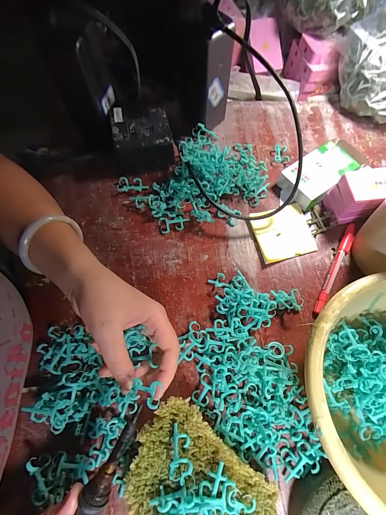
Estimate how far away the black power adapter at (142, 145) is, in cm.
36.3
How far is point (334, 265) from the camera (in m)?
0.33
